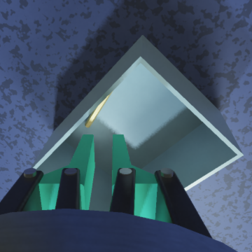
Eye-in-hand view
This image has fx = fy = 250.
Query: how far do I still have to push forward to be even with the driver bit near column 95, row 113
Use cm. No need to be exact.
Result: 6
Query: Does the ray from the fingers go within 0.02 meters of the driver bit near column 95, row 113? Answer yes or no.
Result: yes
